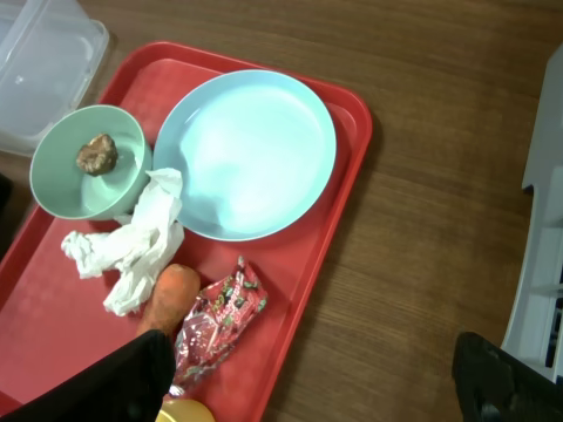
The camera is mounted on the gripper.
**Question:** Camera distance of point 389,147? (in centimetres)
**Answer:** 37.6 cm

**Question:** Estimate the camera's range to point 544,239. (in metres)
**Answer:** 0.270 m

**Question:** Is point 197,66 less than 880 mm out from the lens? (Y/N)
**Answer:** Y

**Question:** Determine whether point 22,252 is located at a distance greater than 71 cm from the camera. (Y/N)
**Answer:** N

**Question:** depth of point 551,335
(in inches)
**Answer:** 9.7 in

